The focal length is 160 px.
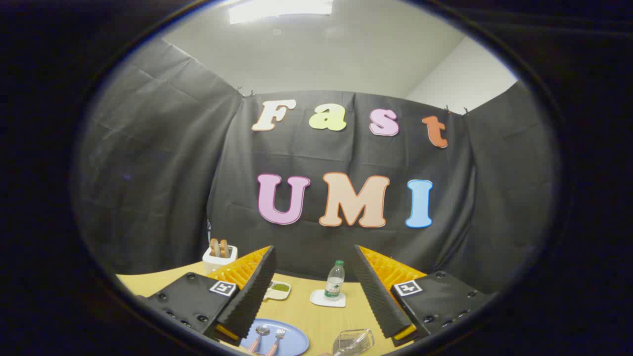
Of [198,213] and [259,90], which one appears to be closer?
[198,213]

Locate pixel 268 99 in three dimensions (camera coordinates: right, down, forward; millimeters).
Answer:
(-428, -812, 1128)

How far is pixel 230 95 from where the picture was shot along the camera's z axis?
1.026 metres

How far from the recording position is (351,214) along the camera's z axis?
780mm

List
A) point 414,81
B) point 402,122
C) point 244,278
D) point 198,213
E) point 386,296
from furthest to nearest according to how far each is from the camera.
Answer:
1. point 414,81
2. point 402,122
3. point 198,213
4. point 244,278
5. point 386,296

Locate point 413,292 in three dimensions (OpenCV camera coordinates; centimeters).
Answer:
(4.9, 6.5, 5.5)

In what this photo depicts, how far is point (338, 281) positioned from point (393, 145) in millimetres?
836

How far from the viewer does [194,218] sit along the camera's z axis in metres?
0.758

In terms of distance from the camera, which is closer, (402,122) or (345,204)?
(345,204)

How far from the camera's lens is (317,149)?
0.899 metres

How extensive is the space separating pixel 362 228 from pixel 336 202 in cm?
19.8

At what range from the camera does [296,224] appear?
31.72 inches

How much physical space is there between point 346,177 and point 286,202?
0.352 meters

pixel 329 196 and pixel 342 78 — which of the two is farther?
pixel 342 78

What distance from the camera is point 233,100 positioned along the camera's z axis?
41.85 inches

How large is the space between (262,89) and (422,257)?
8.840 ft

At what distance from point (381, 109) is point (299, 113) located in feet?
1.878

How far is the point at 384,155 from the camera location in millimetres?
839

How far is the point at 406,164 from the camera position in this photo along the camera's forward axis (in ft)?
2.647

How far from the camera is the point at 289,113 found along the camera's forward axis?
1.023 metres

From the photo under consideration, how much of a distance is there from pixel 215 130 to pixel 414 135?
1336mm

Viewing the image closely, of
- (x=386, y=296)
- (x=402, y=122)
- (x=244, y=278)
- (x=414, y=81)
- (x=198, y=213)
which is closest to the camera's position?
(x=386, y=296)

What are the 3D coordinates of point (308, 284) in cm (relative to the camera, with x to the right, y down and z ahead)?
(-5.5, 53.4, 61.5)
